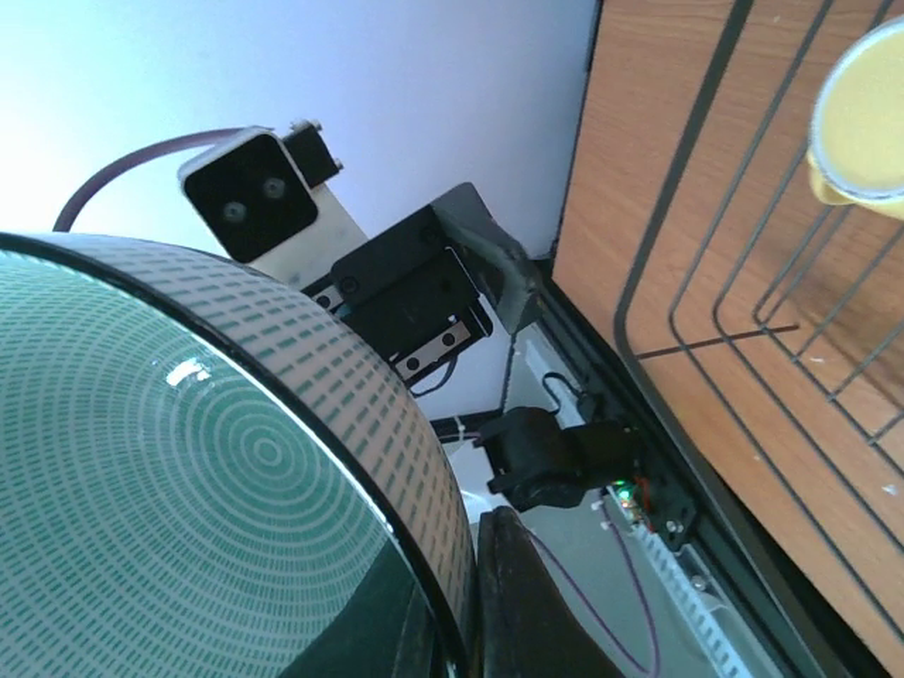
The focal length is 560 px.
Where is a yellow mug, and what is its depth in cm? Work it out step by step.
Pixel: (855, 156)
Edges: (855, 43), (855, 202)
Size in the image = 202 − 43 = 159 px
Actual size ≈ 5.2 cm
Depth = focal length × actual size / size in the image = 560 × 5.2 / 159 = 18.3 cm
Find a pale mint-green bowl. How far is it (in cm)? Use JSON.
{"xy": [215, 458], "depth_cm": 12.2}
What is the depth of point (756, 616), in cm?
41.2
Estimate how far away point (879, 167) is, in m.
0.178
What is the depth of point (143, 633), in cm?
11.9
